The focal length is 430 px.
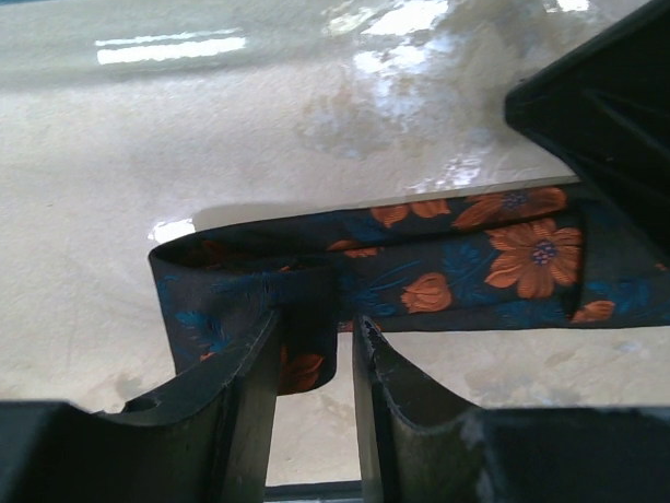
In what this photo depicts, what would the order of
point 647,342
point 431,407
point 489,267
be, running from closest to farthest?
point 431,407 → point 489,267 → point 647,342

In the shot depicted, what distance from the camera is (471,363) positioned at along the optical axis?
0.664 feet

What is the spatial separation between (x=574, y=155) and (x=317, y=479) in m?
0.20

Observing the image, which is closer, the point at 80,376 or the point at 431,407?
the point at 431,407

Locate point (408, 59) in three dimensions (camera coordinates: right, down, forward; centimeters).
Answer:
(2.7, -7.2, 15.8)

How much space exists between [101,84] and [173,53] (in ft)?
0.10

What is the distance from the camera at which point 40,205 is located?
0.597 ft

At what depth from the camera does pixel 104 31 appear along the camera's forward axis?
0.16 metres

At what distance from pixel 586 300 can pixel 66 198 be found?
0.22 m

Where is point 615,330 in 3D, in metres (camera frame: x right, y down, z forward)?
(0.130, 0.037, 0.194)

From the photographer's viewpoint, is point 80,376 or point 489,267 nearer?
point 489,267

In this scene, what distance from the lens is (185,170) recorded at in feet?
0.57

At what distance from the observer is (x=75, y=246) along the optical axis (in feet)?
0.62

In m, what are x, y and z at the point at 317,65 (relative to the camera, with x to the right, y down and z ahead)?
(-0.007, -0.070, 0.160)

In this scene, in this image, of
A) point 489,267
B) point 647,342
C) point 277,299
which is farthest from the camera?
point 647,342

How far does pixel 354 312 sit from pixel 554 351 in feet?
0.33

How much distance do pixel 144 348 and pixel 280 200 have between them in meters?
0.10

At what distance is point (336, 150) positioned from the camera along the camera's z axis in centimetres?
17.0

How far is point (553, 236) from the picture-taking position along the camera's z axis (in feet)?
0.54

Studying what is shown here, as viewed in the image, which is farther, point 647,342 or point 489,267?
point 647,342

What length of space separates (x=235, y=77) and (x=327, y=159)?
47mm

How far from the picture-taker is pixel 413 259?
17.1 centimetres

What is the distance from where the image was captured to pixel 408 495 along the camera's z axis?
0.06m
